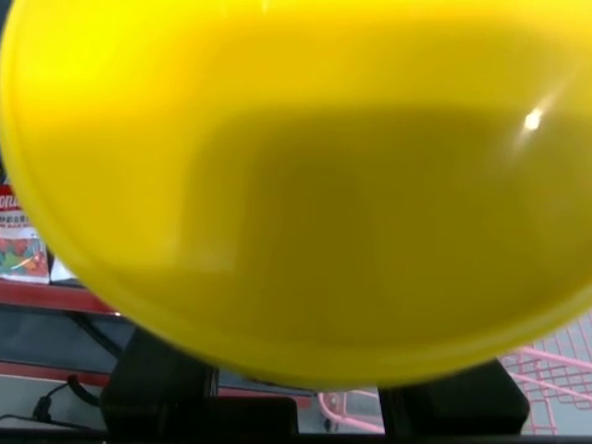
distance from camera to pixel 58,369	35.8 inches
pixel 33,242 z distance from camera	24.3 inches
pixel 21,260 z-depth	23.9 inches
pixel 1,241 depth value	23.9 inches
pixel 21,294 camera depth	24.2 inches
